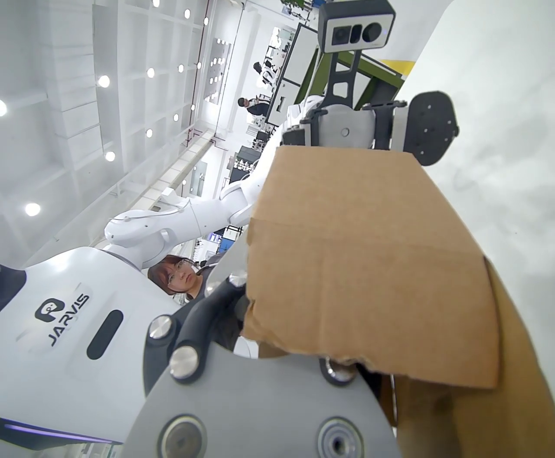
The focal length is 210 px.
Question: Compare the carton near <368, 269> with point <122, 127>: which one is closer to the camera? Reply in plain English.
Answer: The carton near <368, 269> is the nearer one.

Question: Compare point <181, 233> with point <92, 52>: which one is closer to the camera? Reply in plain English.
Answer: Point <181, 233> is the nearer one.

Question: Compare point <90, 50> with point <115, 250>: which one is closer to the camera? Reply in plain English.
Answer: Point <115, 250> is the nearer one.

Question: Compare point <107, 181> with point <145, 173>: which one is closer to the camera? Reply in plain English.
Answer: Point <107, 181> is the nearer one.

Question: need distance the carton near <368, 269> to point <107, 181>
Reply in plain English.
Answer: 5.82m

